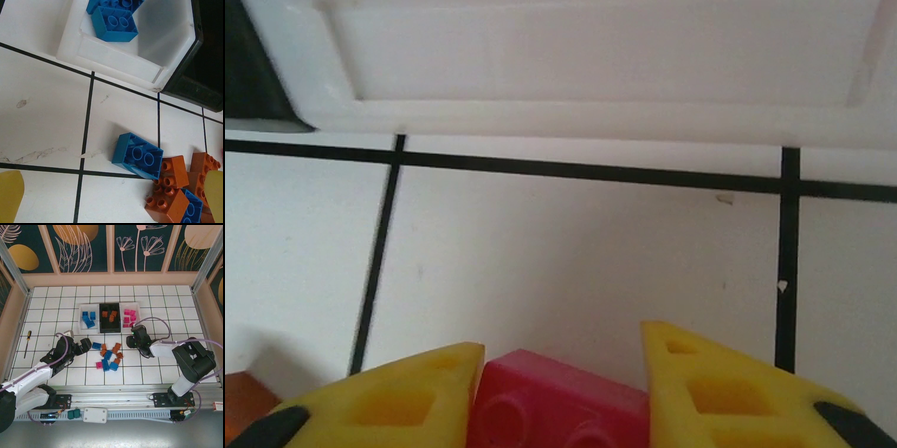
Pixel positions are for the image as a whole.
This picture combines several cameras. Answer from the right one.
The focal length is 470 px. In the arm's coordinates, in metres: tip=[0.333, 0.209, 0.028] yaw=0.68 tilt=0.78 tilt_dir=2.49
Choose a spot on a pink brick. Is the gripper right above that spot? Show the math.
Pink brick: pixel (560, 422)
Spot straight below the gripper: (553, 357)
Error right in the picture ≈ 0.003 m
Error up in the picture ≈ -0.011 m
Picture right, in the arm's axes = (cos(yaw), sin(yaw)) = (cos(0.68), sin(0.68)) = (0.778, 0.629)
Picture up, in the arm's axes = (-sin(yaw), cos(yaw)) = (-0.629, 0.778)
Move = error right * picture right + error up * picture up = 0.003 * (0.778, 0.629) + (-0.011) * (-0.629, 0.778) = (0.009, -0.007) m
New position = tip + move = (0.333, 0.209) + (0.009, -0.007) = (0.342, 0.202) m
Length of the move = sqrt(0.009^2 + (-0.007)^2) = 0.011 m
Lined up (within 0.02 m)? 0.011 < 0.02, so yes
